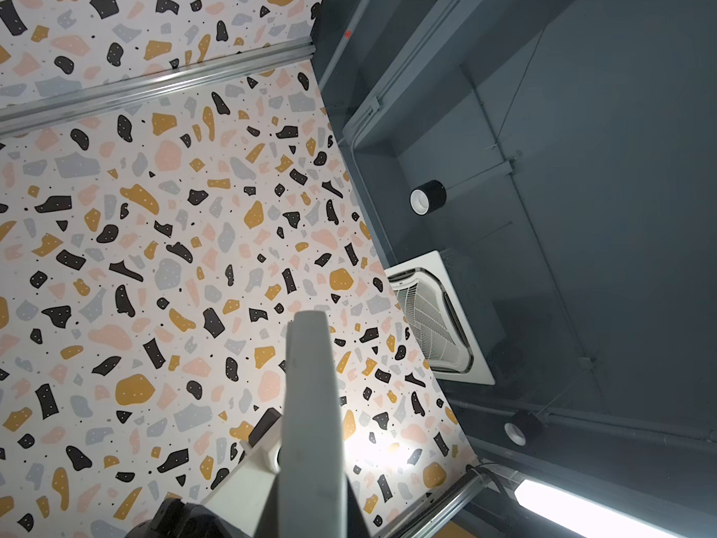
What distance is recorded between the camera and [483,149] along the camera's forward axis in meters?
2.865

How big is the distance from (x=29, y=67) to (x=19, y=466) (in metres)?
0.608

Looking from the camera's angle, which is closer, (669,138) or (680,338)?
(669,138)

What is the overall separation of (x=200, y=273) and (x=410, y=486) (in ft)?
2.215

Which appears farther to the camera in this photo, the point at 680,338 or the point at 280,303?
the point at 680,338

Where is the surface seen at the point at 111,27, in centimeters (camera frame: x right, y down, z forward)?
(-39.8, -36.2, 53.2)

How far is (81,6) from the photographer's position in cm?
47.9

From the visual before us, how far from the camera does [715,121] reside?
2001 mm

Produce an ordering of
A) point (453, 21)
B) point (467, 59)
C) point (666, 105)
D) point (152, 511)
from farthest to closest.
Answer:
point (467, 59) → point (453, 21) → point (666, 105) → point (152, 511)

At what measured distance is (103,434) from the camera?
1.806ft

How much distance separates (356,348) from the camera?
0.853 metres

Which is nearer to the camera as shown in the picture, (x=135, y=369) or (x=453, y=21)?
(x=135, y=369)

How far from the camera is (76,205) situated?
0.590 meters

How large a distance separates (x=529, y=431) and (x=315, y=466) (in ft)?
8.719

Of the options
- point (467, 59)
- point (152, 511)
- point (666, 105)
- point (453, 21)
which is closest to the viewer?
point (152, 511)

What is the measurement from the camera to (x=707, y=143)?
203.5 centimetres

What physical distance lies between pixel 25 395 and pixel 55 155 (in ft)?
1.332

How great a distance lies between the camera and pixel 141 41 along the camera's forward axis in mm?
587

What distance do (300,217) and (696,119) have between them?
7.254 ft

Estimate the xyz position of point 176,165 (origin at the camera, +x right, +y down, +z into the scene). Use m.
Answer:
(-0.383, -0.201, 0.694)

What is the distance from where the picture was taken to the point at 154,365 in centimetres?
61.6

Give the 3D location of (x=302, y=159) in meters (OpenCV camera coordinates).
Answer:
(-0.141, -0.243, 0.846)

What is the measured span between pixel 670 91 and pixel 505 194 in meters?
0.954
